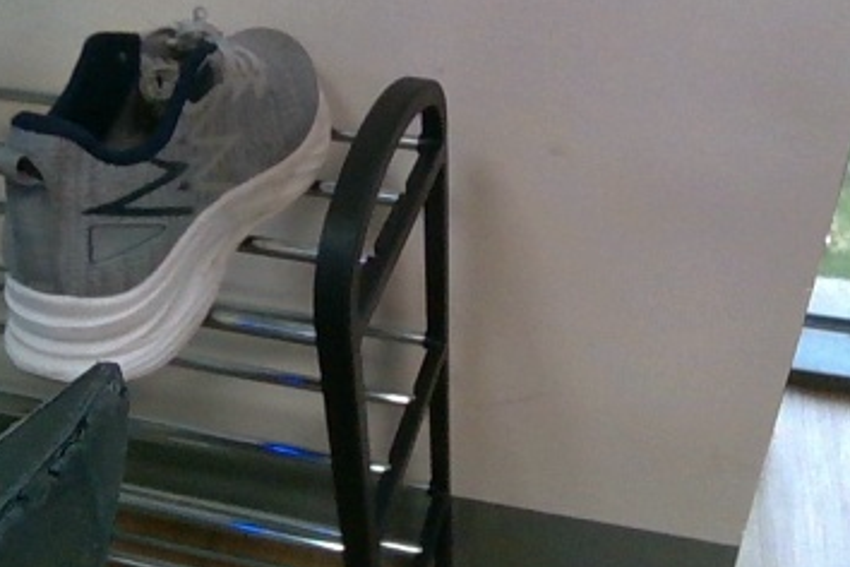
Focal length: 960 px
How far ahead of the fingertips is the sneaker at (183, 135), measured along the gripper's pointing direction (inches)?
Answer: 11.9 inches.
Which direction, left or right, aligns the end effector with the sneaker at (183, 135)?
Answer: It's left for the sneaker at (183, 135).
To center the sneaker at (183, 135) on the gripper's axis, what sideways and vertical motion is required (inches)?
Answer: The gripper should go 5.0 inches left and 4.9 inches down.
